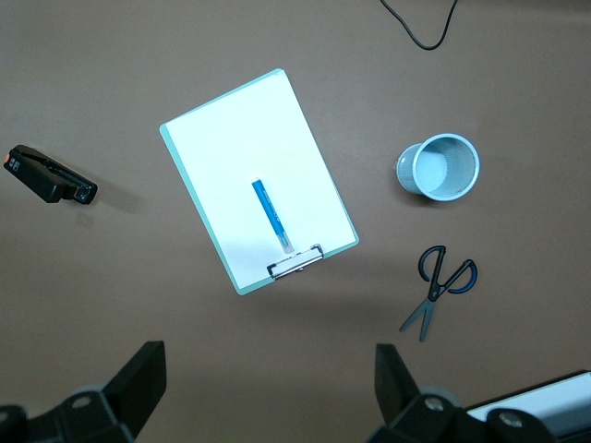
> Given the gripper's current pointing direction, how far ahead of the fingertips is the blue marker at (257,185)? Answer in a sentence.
Depth-wise, along the approach, the blue marker lies in front of the fingers by 0.416 m.
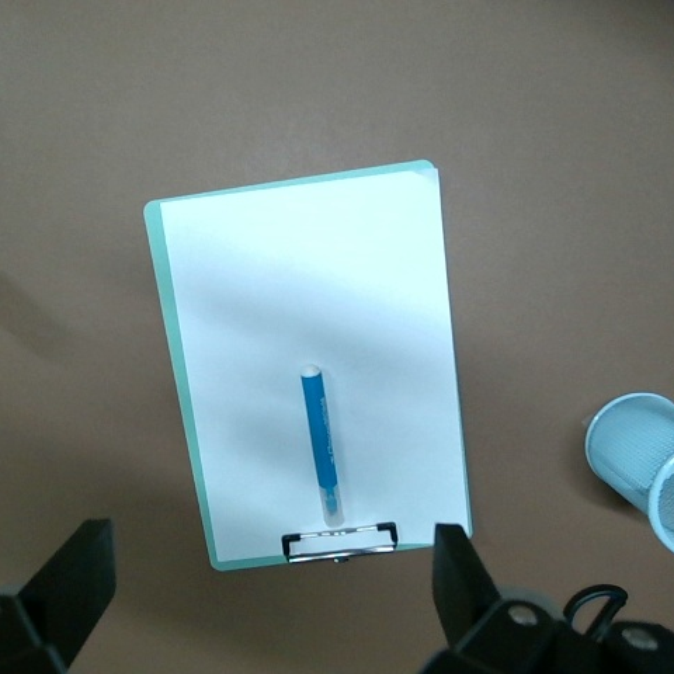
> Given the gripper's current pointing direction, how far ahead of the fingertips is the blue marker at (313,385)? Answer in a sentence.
Depth-wise, along the approach, the blue marker lies in front of the fingers by 0.256 m.
